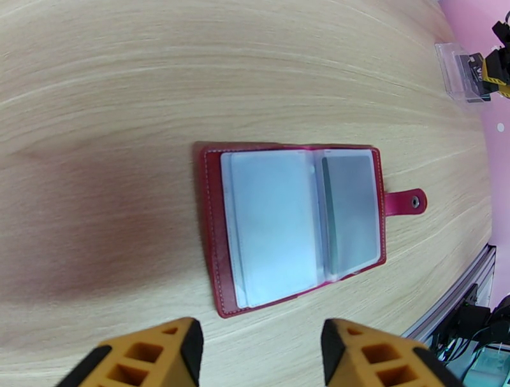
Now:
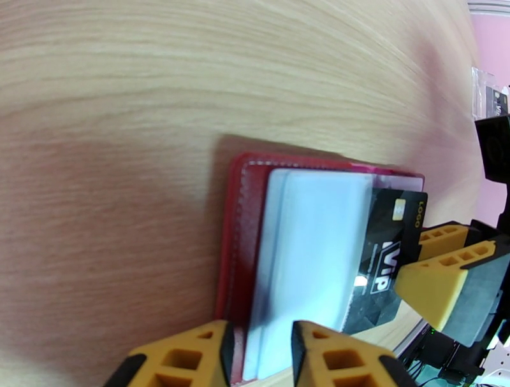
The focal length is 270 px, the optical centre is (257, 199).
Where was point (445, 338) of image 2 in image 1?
[480, 310]
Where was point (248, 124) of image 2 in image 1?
[221, 130]
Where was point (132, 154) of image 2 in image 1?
[164, 150]
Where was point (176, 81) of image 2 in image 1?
[180, 115]
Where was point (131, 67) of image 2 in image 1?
[158, 112]
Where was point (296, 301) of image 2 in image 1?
[271, 229]
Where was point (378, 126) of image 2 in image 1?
[319, 117]
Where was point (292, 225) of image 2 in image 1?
[253, 177]
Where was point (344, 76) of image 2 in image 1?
[280, 91]
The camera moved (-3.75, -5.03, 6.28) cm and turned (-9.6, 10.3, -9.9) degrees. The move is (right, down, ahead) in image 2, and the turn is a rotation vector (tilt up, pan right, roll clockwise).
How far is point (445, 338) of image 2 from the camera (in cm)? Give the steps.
In image 1: (480, 310)
Lens distortion: too large to triangulate
Depth ≈ 31.4 cm
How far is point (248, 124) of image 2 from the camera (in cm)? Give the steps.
In image 1: (221, 130)
Lens distortion: small
Corrected for the turn = (221, 130) rotated by (9.6, -10.3, 9.9) degrees = (184, 65)
Disparity in x = 184 - 248 = -64 px
Pixels from centre = 184 - 257 = -73 px
Depth = (focal length × move right - pixels from centre × move ahead) / disparity = (270 × (-3.75) - (-73) × 6.28) / (-64) = (-1012.5 - (-458.44)) / (-64) = -554.06 / (-64) = 8.7 cm
